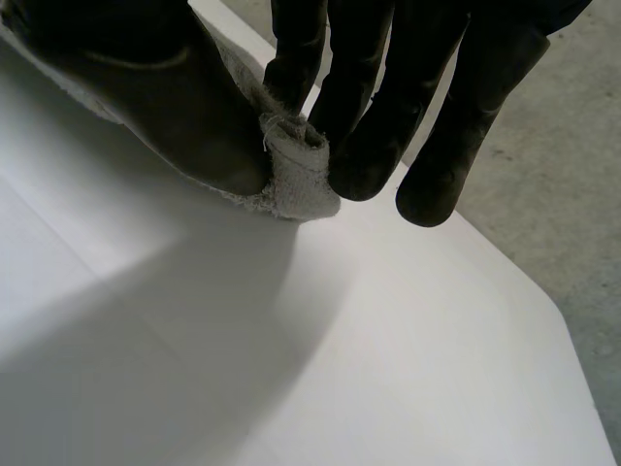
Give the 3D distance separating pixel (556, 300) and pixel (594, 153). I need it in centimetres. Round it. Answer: They're about 23 cm apart.
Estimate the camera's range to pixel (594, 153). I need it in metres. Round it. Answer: Maybe 0.53 m.
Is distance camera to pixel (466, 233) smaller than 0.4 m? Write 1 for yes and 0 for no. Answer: 0
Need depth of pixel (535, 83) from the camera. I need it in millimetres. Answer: It's roughly 528 mm from the lens.
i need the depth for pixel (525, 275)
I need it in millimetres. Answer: 612 mm or so.
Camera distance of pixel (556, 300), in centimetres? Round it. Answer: Maybe 61 cm.
